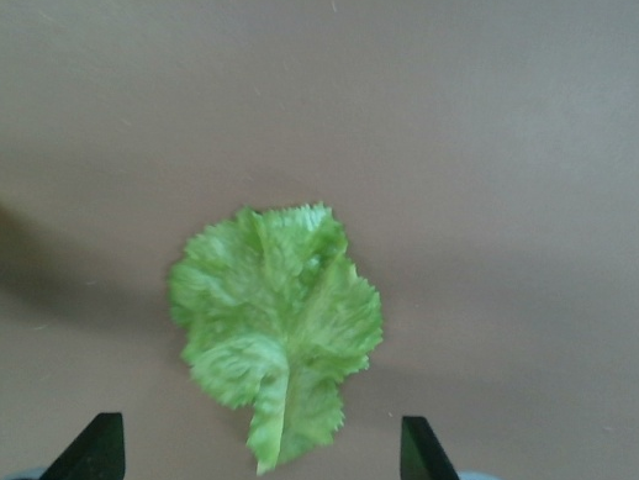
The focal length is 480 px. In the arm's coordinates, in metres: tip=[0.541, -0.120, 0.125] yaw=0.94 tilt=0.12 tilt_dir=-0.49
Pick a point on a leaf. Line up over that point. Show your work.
Leaf: at (276, 326)
Going straight down, the gripper lands at: (273, 313)
Offset right in the picture ≈ 0.002 m
Offset up in the picture ≈ -0.007 m
Picture right, in the arm's axes = (cos(yaw), sin(yaw)) = (cos(0.94), sin(0.94)) = (0.590, 0.808)
Picture up, in the arm's axes = (-sin(yaw), cos(yaw)) = (-0.808, 0.590)
Move = offset right · picture right + offset up · picture up = 0.002 · (0.590, 0.808) + (-0.007) · (-0.808, 0.590) = (0.007, -0.003) m
Goal = tip + move = (0.541, -0.120) + (0.007, -0.003) = (0.548, -0.123) m
Length of the move = √(0.007² + (-0.003)²) = 0.008 m
Lined up before the move (within 0.02 m)? 0.008 < 0.02, so yes
